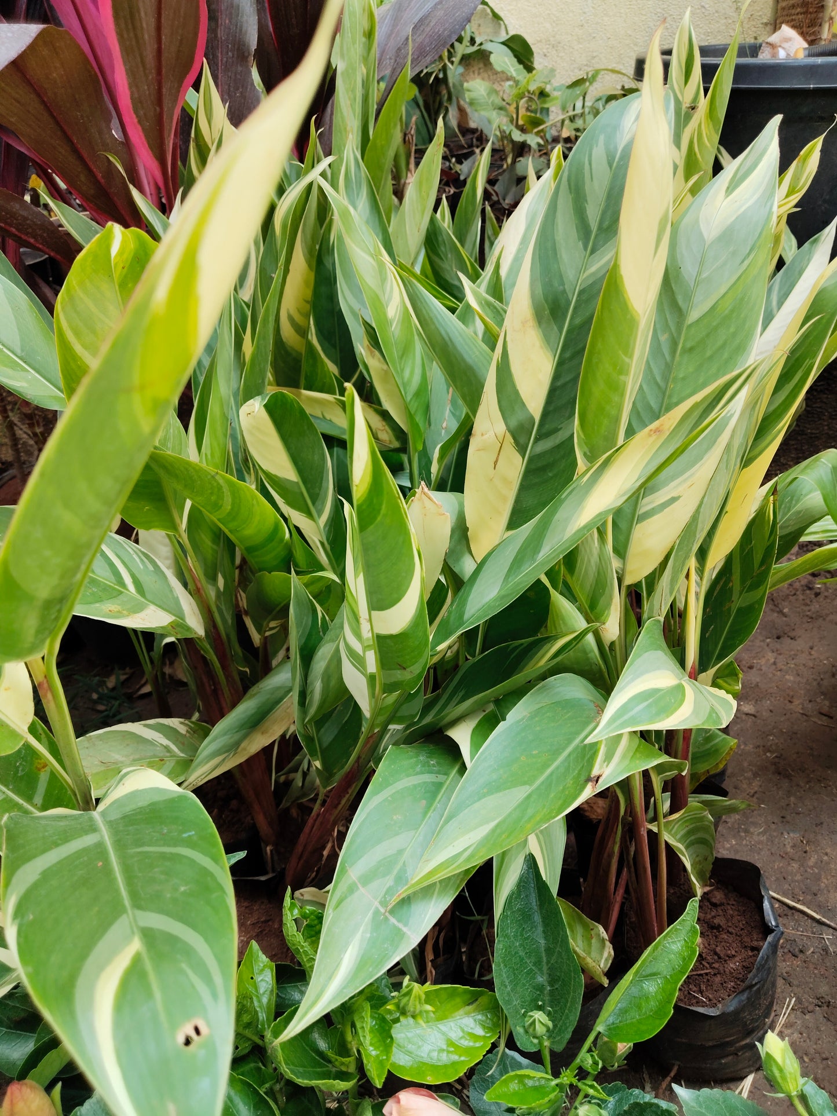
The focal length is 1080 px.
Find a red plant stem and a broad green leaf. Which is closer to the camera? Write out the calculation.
Red plant stem: at (642, 862), depth ≈ 75.7 cm
Broad green leaf: at (546, 338), depth ≈ 64.1 cm
Compare the depths: 64.1 < 75.7
Answer: broad green leaf
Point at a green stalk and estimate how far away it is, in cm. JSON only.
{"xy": [61, 722], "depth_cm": 53.0}
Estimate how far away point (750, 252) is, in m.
0.615
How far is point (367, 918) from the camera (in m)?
0.557
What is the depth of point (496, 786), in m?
0.569
